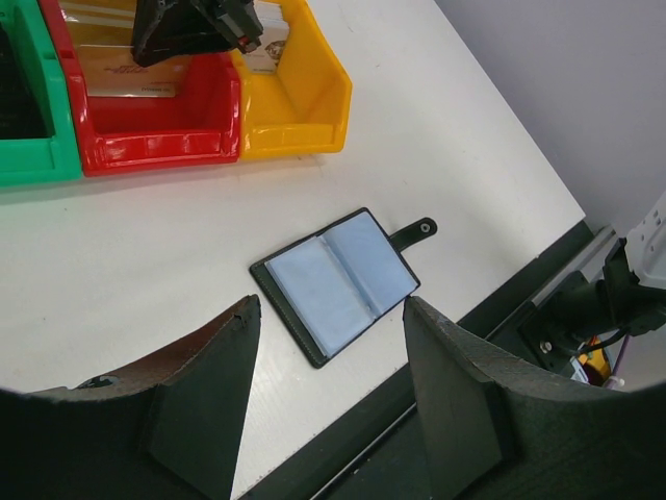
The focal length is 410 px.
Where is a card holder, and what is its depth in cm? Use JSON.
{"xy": [336, 280], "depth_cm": 37.3}
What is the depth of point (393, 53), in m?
0.609
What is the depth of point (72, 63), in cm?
25.2
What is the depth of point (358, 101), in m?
0.515
